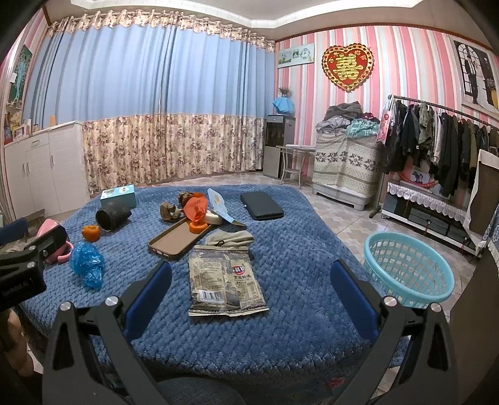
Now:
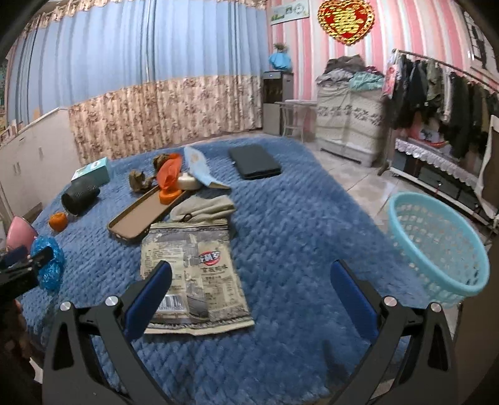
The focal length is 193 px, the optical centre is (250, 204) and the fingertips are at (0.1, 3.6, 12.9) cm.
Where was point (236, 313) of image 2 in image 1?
[257, 304]
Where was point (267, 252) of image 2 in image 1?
[275, 270]
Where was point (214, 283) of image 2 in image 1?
[242, 286]
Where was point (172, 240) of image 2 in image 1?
[212, 257]
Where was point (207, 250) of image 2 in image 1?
[237, 265]
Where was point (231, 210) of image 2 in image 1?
[251, 240]
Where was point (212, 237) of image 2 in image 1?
[239, 257]
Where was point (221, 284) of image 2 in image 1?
[246, 286]
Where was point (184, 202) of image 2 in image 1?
[213, 233]
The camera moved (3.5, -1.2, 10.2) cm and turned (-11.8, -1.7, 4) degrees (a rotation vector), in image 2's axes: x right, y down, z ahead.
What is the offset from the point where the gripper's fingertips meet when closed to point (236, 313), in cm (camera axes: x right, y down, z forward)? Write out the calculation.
In image 1: (257, 304)
Lens distortion: large, but it has little effect on this depth
Without the rotation = (257, 304) rotated by (11.8, 1.7, -4) degrees = (267, 257)
Disparity in y = 257 - 313 = -56 px
Pixels from centre = 257 - 204 = 53 px
Depth = (focal length · move down - pixels from centre · move ahead) / disparity = (193 · (-1.2) - 53 · 10.2) / (-56) = (-231.6 - 540.6) / (-56) = -772.2 / (-56) = 13.8 cm
Right of the camera ≈ -1.2 cm
Down from the camera ≈ 8.9 cm
Offset = (right, down, depth) - fingertips = (-1.2, 8.9, 13.8) - (0.1, 3.6, 12.9) = (-1.3, 5.3, 0.9) cm
Between the fingers? no
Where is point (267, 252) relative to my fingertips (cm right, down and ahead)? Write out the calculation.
In image 1: (275, 270)
Lens distortion: too large to triangulate
Depth ≈ 20.4 cm
Right of the camera = (x - centre x) · depth / focal length = (267 - 250) · 20.4 / 193 = 1.8 cm
Down from the camera = (y - centre y) · depth / focal length = (252 - 204) · 20.4 / 193 = 5.1 cm
Offset = (right, down, depth) - fingertips = (1.8, 5.1, 20.4) - (0.1, 3.6, 12.9) = (1.7, 1.5, 7.5) cm
Between the fingers? no
